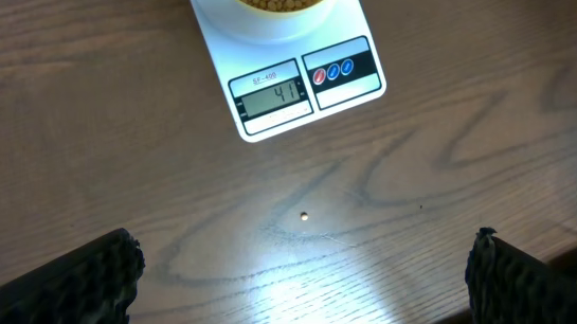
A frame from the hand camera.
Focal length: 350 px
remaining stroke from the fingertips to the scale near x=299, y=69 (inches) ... 9.9
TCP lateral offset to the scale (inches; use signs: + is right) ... -0.3
